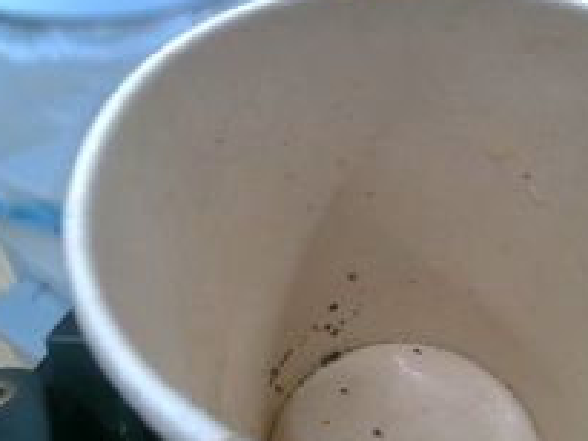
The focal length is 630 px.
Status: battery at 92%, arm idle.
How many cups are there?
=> One cup
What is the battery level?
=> 92%
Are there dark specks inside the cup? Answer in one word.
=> Yes
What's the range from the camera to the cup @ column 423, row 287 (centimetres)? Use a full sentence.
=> The camera sees the cup @ column 423, row 287 at a depth of 14.8 centimeters.
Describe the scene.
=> The camera looks down into a pale cup with dark specks scattered on its inner wall and bottom. To the left, outside the rim, there is a blurry light blue area, with something black at the lower left.
